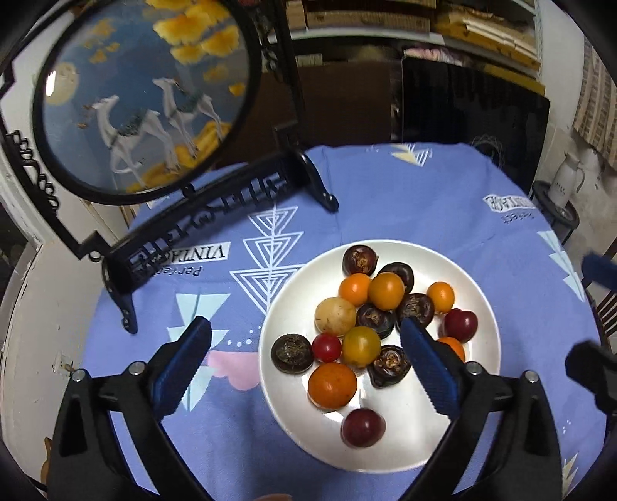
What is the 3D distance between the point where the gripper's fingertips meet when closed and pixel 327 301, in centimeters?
10.4

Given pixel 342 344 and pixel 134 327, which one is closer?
pixel 342 344

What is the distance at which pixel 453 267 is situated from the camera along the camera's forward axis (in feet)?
0.797

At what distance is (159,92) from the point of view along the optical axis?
18.7cm

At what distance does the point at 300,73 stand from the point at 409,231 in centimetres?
84.0

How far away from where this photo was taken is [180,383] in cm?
7.3

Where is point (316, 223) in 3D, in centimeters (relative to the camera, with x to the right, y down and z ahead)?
(1.7, -4.6, 36.3)

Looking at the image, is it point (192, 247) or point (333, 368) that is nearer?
point (333, 368)

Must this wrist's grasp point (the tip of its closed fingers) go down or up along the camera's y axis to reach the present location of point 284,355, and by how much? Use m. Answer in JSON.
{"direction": "down", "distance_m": 0.062}

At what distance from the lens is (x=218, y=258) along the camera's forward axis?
1.125ft

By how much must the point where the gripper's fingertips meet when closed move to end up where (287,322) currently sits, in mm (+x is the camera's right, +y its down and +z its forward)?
(-19, 38, 113)

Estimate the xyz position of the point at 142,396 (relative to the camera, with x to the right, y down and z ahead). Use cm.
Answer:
(-5.1, 4.5, 5.1)

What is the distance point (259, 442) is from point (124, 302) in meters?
0.273

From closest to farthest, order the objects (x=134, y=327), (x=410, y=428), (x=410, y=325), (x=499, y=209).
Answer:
(x=410, y=325) → (x=410, y=428) → (x=134, y=327) → (x=499, y=209)

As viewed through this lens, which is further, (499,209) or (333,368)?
(499,209)

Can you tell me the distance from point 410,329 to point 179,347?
0.103 m

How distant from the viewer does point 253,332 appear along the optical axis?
263 mm

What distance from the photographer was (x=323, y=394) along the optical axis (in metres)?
0.175

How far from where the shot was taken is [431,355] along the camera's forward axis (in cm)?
7.8

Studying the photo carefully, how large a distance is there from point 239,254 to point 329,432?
265 millimetres

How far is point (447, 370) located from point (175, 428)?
28.9 centimetres

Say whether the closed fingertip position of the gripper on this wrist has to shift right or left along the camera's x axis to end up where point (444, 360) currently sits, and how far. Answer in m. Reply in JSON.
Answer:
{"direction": "right", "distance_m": 0.053}

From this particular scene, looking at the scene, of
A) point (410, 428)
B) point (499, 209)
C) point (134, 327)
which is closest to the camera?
point (410, 428)

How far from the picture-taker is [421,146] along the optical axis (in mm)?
470

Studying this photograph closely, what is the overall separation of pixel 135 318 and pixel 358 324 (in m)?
0.325

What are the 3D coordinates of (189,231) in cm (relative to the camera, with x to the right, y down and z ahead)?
(-21.0, -4.1, 39.3)

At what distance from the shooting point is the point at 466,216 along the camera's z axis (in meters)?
0.319
